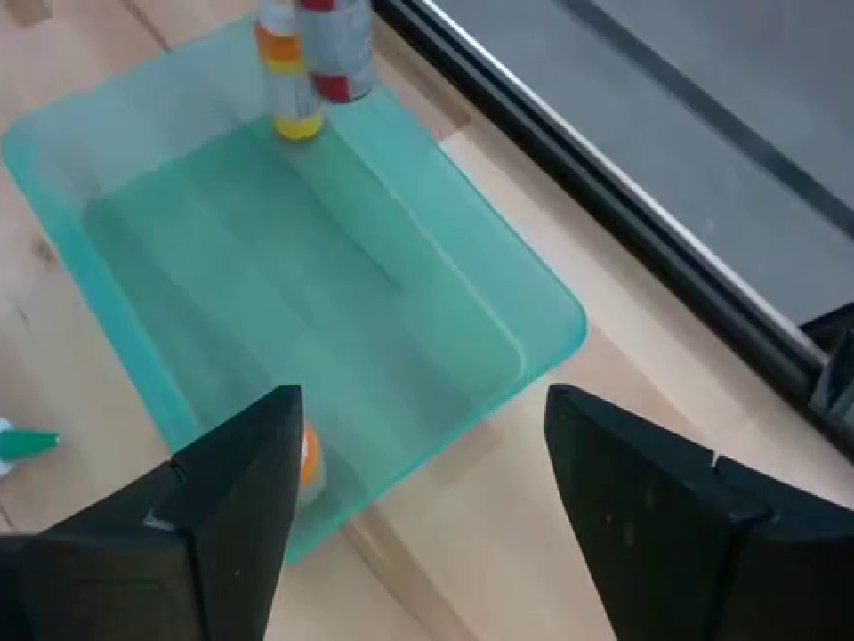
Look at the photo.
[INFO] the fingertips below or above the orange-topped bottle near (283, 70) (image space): below
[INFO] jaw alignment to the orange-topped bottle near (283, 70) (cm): left by 6.6, up by 7.3
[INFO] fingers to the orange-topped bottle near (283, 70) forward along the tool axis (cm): 24.0
